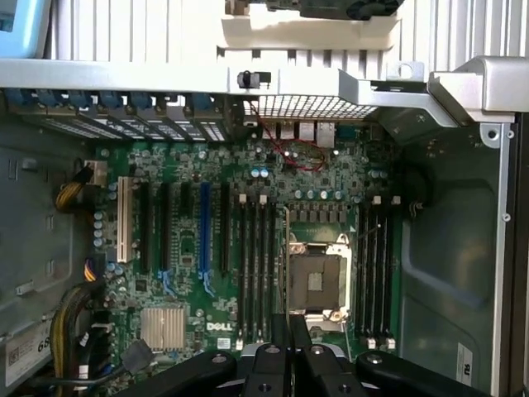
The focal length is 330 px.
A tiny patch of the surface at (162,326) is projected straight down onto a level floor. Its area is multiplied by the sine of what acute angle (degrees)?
About 83 deg.
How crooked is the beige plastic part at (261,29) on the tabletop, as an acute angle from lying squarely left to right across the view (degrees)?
About 1 deg.
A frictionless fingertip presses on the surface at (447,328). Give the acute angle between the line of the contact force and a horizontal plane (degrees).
About 2 deg.
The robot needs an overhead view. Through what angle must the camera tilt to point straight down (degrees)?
About 5 deg.
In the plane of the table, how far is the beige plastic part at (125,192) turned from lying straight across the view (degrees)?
About 89 deg.
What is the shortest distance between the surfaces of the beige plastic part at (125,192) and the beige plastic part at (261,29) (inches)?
About 6.7 inches.
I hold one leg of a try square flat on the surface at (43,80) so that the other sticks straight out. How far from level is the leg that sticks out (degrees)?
About 84 deg.
